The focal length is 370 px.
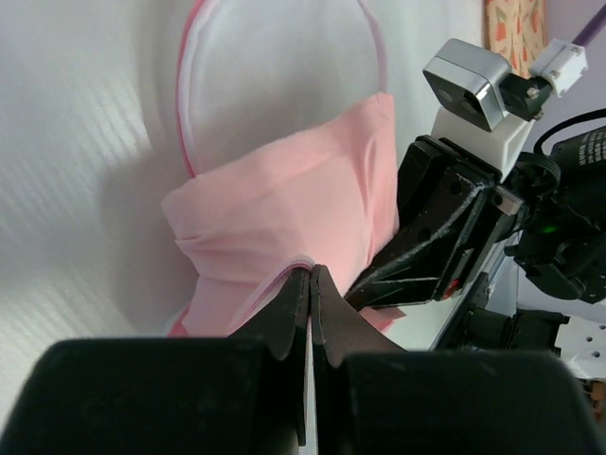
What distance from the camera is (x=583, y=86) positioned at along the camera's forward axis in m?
0.587

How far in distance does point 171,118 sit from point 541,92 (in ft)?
0.603

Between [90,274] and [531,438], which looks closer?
[531,438]

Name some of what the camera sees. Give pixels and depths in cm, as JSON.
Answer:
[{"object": "bra", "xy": [284, 209], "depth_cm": 17.6}]

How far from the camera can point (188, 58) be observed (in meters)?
0.187

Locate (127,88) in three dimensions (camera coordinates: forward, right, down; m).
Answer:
(0.167, -0.082, -0.064)

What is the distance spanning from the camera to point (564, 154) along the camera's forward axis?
24.6cm

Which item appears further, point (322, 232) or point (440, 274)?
point (440, 274)

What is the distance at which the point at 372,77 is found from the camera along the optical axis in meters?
0.302

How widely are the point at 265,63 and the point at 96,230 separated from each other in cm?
13.5

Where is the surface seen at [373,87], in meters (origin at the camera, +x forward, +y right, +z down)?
(0.306, 0.055, -0.116)

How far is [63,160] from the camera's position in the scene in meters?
0.154

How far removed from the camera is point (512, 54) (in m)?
0.495

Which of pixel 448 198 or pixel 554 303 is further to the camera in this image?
pixel 554 303

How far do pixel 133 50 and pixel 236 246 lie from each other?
0.100 m

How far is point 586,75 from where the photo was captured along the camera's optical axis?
0.577 metres

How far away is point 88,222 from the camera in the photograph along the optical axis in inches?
6.50

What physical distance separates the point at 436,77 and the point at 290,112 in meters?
0.093
